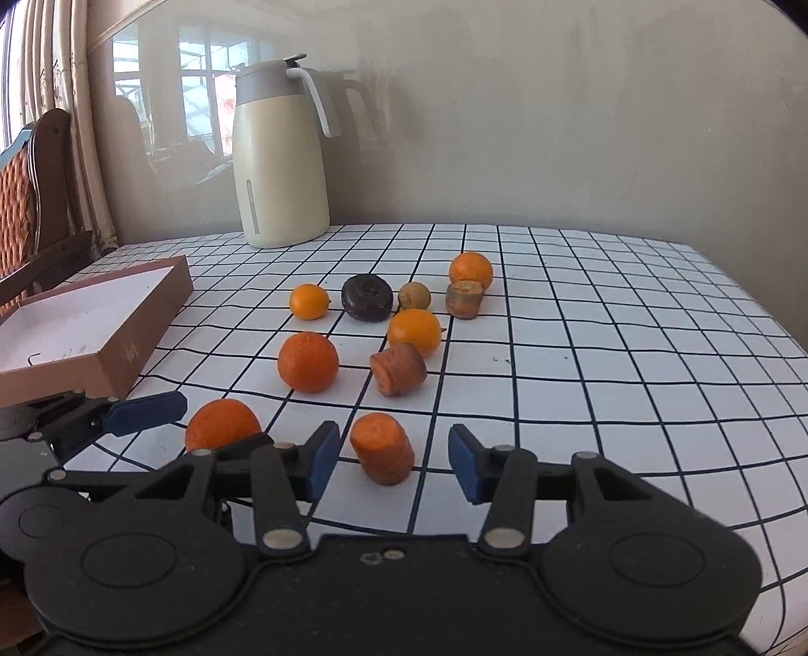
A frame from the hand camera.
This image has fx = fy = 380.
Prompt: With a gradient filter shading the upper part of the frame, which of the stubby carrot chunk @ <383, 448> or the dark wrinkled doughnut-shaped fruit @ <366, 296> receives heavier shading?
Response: the dark wrinkled doughnut-shaped fruit

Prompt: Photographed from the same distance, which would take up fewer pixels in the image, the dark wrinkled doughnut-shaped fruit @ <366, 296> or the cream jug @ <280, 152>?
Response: the dark wrinkled doughnut-shaped fruit

